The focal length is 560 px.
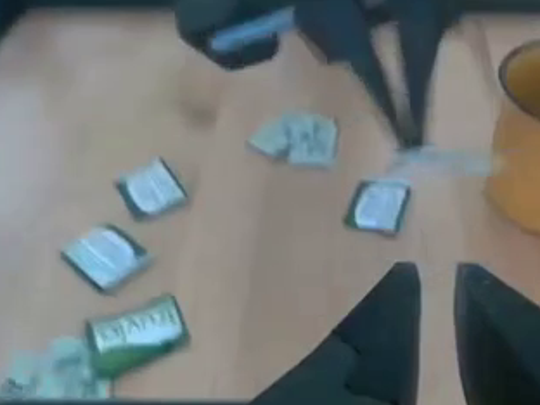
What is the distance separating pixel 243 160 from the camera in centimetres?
44.8

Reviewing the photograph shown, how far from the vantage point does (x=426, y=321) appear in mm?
322

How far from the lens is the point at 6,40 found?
61.5 centimetres

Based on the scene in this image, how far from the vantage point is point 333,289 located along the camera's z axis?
34.7 centimetres

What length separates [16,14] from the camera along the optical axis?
65.5 centimetres

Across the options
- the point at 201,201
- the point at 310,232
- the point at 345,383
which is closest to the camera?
the point at 345,383

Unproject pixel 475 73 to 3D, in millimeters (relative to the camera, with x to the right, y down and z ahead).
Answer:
(195, -124, 511)

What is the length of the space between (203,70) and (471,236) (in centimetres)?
30.7

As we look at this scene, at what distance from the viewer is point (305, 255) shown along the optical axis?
0.37 metres

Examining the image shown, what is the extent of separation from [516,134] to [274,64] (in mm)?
281

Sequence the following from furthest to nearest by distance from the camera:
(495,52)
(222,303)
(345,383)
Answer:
(495,52) → (222,303) → (345,383)

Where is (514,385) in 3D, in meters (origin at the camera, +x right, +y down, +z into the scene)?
(0.032, 0.024, 0.069)

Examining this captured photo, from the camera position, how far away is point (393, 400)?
60mm

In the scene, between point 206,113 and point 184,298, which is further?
point 206,113

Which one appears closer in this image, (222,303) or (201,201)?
(222,303)

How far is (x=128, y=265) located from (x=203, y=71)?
0.24m

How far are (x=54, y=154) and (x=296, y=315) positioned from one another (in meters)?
0.25

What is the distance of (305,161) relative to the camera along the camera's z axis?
438 mm

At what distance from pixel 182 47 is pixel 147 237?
25.7 cm

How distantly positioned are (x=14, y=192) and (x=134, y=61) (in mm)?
190

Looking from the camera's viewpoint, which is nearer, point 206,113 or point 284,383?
point 284,383

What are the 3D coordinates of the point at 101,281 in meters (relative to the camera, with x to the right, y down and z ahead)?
(-0.100, 0.048, 0.368)

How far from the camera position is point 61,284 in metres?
0.37
